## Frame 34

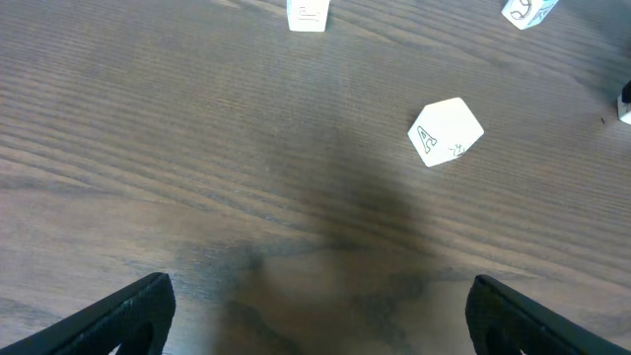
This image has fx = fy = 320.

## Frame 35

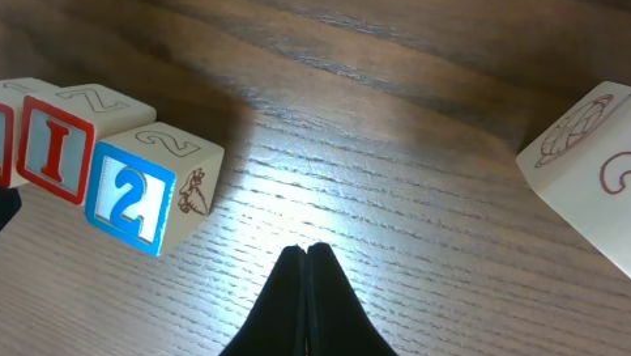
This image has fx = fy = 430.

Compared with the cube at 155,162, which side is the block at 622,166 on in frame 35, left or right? right
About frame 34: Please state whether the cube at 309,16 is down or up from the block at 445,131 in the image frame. up
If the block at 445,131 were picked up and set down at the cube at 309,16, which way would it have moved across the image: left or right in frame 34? left
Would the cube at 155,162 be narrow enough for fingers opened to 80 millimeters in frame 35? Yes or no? yes
